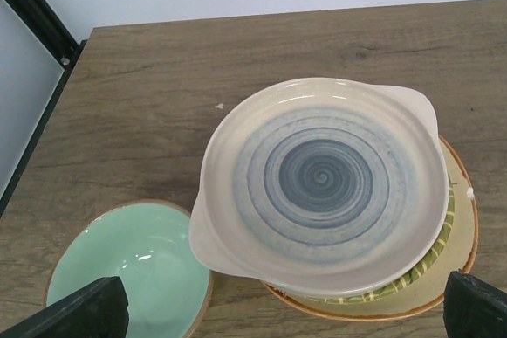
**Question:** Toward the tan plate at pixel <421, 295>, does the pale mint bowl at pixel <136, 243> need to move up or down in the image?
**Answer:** Down.

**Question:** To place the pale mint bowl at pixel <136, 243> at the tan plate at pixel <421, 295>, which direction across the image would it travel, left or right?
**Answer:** Right.

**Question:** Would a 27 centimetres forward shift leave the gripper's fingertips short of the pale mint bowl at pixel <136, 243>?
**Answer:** No.

